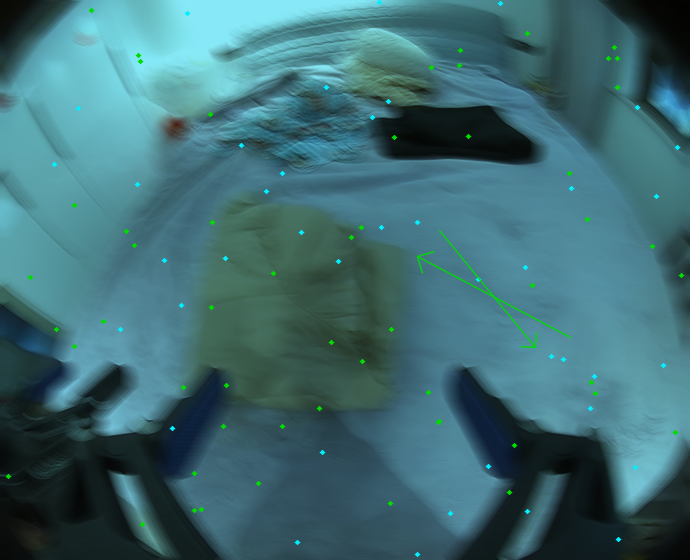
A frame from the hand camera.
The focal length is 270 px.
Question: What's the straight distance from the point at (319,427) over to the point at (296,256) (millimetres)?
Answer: 227 mm.

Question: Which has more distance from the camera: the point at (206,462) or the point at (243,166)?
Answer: The point at (243,166).

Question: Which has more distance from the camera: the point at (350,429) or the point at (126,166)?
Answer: The point at (126,166).

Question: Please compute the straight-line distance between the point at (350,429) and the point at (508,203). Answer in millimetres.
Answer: 549 mm.

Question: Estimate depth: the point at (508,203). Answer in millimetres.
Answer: 478 mm.

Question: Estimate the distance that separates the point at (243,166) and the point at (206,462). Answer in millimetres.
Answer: 746 mm.

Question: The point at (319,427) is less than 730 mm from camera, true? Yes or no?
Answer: Yes.

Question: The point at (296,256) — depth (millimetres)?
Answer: 339 mm.

